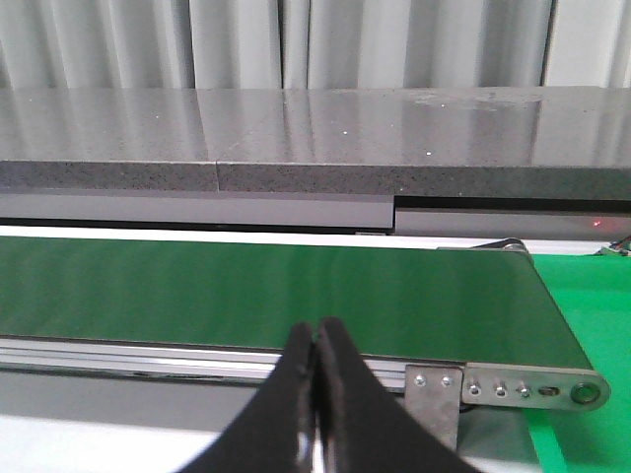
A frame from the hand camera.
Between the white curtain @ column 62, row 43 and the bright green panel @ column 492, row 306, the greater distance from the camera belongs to the white curtain.
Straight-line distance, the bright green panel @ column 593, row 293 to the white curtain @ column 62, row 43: 1270 mm.
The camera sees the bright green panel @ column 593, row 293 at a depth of 482 mm.
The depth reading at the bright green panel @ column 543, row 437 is 287 mm.
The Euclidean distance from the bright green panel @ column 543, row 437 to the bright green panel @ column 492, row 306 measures 90 mm.
